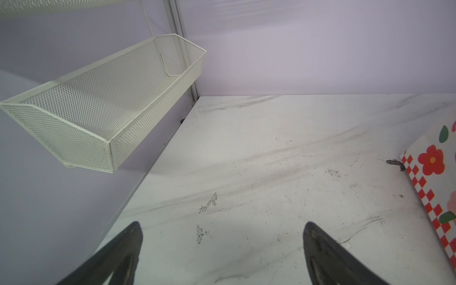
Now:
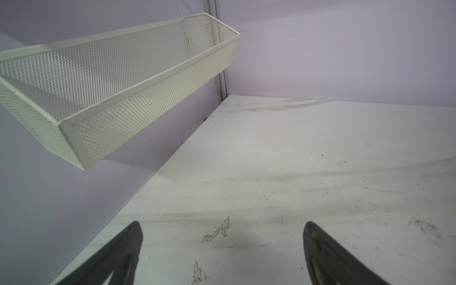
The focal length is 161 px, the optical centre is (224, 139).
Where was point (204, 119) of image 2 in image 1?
[182, 121]
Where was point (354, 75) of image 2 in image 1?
[295, 75]
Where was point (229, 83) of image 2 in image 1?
[198, 85]
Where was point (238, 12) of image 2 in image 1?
[200, 25]
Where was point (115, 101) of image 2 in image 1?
[134, 122]
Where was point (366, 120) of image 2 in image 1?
[304, 108]
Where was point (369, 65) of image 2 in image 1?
[304, 67]
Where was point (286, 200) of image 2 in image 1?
[254, 173]
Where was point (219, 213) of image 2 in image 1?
[208, 191]
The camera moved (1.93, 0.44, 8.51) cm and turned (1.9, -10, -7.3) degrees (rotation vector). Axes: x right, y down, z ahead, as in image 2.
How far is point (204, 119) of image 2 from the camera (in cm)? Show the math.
Same point in image 1: (182, 121)
Lens distortion: small
Corrected for the turn = (182, 121) rotated by (-1.9, 10, 7.3) degrees = (213, 124)
Disparity in x = 213 - 204 = 9 px, too small to triangulate
Depth by eye ~ 51.5 cm
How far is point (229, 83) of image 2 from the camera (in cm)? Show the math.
Same point in image 1: (198, 85)
Lens distortion: small
Corrected for the turn = (198, 85) rotated by (-1.9, 10, 7.3) degrees = (233, 90)
Disparity in y = 90 - 83 = 7 px, too small to triangulate
Depth by eye ~ 59.5 cm
